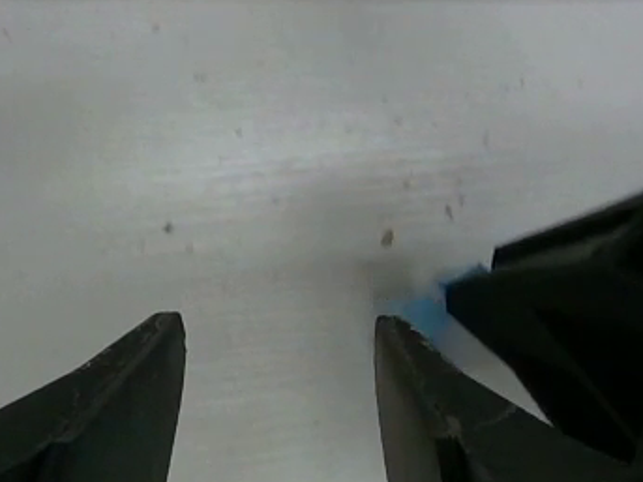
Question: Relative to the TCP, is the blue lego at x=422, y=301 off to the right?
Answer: yes

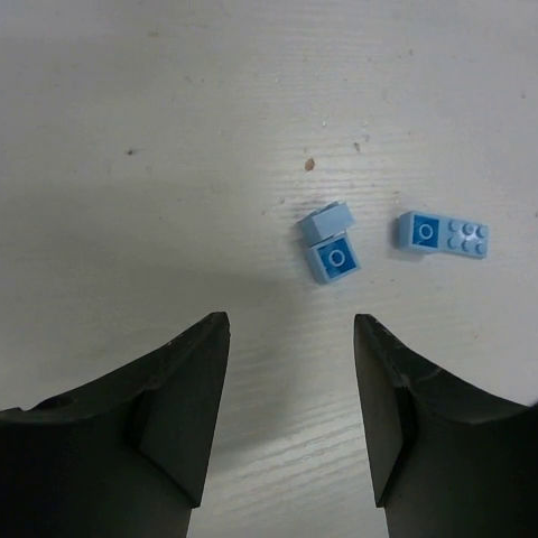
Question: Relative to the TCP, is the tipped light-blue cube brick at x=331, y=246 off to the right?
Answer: yes

